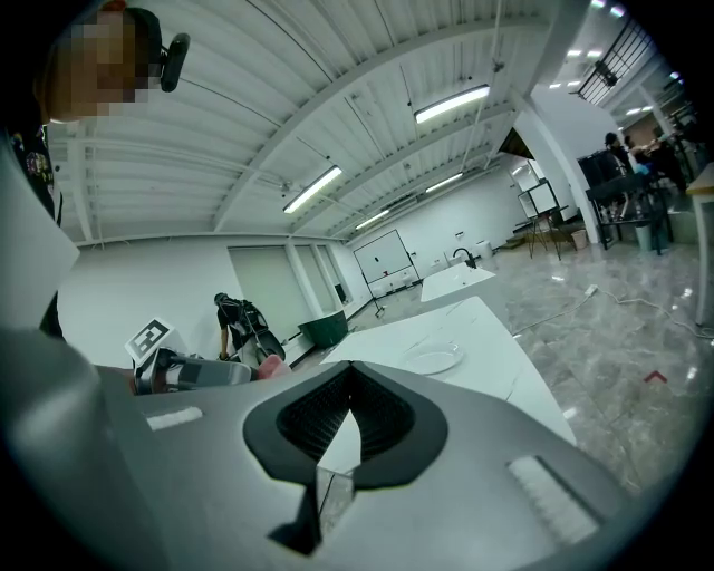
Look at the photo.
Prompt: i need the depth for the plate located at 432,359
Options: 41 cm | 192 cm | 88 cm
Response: 41 cm

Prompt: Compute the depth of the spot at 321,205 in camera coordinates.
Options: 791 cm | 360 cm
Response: 360 cm

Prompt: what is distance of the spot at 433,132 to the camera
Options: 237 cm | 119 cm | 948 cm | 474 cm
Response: 237 cm

